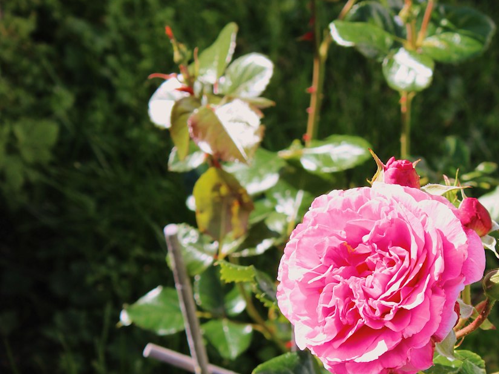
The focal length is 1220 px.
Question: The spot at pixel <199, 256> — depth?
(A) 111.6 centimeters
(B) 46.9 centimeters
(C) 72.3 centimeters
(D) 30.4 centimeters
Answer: C

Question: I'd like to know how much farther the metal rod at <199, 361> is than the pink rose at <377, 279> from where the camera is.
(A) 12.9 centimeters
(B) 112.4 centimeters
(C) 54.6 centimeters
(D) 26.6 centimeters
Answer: D

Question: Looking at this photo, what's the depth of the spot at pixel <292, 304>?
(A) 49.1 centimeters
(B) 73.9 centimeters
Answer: A

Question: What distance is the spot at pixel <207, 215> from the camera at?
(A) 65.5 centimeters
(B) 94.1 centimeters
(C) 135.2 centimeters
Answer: A

